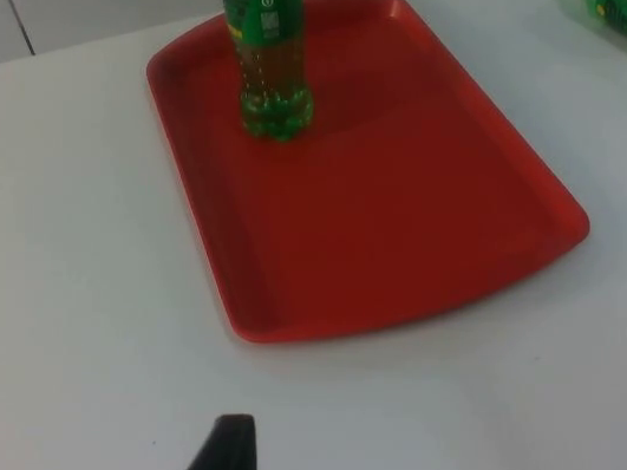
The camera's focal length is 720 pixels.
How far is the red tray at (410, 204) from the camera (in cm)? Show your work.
True span ≈ 25.7 cm
Opposite edges: (192, 211), (496, 108)
Apparent span = √((496 − 192)² + (211 − 108)²) = 321 px
Distance from the camera = focal length × true span / apparent span = 720 × 25.7 / 321 = 57.6 cm
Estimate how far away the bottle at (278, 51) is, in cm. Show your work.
True span ≈ 4.9 cm
Opposite edges: (237, 55), (303, 50)
Apparent span = √((303 − 237)² + (55 − 50)²) = 66 px
Distance from the camera = focal length × true span / apparent span = 720 × 4.9 / 66 = 53.5 cm
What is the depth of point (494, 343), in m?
0.461
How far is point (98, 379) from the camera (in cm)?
47.0
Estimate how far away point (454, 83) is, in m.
0.618
